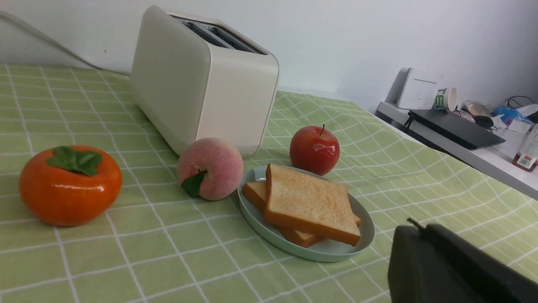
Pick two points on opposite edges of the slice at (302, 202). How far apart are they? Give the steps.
True size: about 11.0 cm
Endpoints: (267, 193), (353, 215)
Apparent size = sqrt((353 - 267)^2 + (215 - 193)^2) = 89 px
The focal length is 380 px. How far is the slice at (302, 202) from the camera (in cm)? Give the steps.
Depth = focal length * true size / apparent size = 380 * 11.0 / 89 = 47.0 cm
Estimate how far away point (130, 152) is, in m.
0.487
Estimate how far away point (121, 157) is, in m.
0.471
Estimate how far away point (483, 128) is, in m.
1.401
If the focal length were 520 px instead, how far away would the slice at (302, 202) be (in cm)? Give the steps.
Depth = focal length * true size / apparent size = 520 * 11.0 / 89 = 64.3 cm
